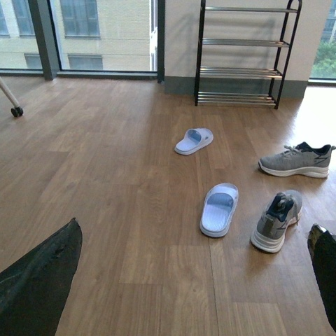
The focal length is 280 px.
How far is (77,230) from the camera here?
0.096 meters

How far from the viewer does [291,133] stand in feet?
4.500

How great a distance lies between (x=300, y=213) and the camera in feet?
2.858

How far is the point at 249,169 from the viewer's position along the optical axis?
1081mm

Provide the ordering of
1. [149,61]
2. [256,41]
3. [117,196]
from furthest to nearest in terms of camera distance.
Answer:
[149,61]
[256,41]
[117,196]

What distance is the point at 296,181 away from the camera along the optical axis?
1016mm

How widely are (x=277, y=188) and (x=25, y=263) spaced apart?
100.6 centimetres

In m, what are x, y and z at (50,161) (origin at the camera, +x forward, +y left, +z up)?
(1.122, 0.474, 0.027)

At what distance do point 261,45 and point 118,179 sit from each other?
1.168 m

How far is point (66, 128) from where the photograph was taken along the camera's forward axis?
1.392m

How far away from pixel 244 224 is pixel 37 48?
2.039 meters

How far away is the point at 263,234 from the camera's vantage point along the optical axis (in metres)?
0.730

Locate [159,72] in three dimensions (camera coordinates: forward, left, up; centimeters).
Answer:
(201.2, 5.8, 69.0)

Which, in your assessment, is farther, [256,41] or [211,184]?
[256,41]

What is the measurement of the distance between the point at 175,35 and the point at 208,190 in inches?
42.34

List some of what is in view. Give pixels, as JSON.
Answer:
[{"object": "shoe rack", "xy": [242, 72]}]

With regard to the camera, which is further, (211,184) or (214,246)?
(211,184)

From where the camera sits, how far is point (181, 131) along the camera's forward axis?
1.361 m
